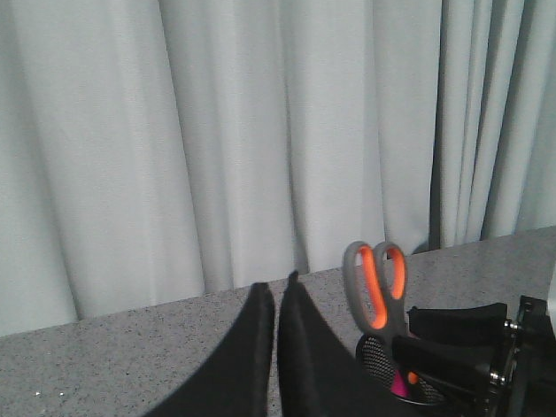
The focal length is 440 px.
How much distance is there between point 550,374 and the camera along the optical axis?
0.266 meters

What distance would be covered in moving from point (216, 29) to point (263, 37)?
57mm

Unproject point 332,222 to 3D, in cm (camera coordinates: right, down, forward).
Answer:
(7.8, 2.0, 62.2)

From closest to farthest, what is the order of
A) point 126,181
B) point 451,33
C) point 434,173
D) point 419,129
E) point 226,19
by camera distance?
point 226,19 < point 126,181 < point 451,33 < point 419,129 < point 434,173

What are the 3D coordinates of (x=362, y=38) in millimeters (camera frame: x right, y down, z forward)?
(100, -200, 509)

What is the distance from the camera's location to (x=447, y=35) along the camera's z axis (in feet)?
1.946

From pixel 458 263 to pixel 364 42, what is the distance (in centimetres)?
36.2

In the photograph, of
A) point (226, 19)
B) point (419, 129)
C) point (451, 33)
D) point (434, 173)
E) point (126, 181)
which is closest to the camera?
point (226, 19)

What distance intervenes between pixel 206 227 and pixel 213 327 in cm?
12.9

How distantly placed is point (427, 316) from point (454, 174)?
393mm

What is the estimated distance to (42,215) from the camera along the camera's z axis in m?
0.495

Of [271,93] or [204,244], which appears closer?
[271,93]

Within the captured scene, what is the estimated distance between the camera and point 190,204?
1.771 feet

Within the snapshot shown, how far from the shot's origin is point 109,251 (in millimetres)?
552

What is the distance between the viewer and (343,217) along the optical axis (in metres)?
0.620

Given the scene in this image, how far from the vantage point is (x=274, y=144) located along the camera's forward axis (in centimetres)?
56.2

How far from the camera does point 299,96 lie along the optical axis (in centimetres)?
54.9

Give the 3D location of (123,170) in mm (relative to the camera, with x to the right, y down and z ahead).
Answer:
(-181, -45, 511)

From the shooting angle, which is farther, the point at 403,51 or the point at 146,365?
the point at 403,51

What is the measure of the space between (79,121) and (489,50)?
0.567 metres

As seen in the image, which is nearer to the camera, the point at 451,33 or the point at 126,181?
the point at 126,181

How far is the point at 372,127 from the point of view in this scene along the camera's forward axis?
569 mm

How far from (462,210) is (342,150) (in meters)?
0.271
